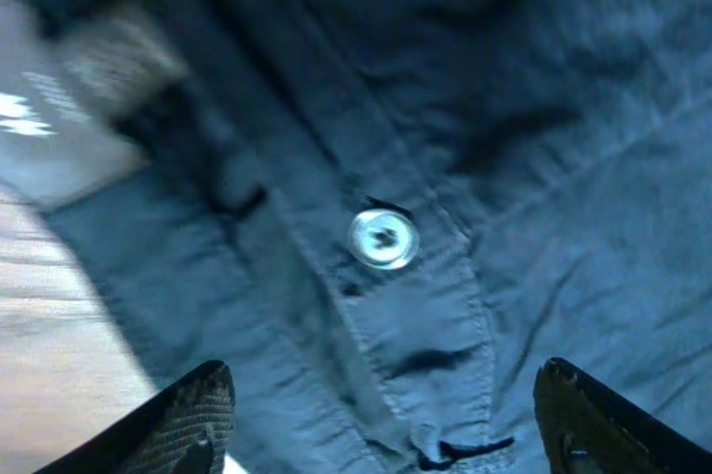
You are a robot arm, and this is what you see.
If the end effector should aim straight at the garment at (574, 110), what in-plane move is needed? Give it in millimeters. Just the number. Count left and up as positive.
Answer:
(-59, 41)
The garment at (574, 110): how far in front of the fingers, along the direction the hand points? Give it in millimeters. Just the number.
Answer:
70
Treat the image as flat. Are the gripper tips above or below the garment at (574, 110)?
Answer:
below
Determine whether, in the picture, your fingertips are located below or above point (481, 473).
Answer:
above
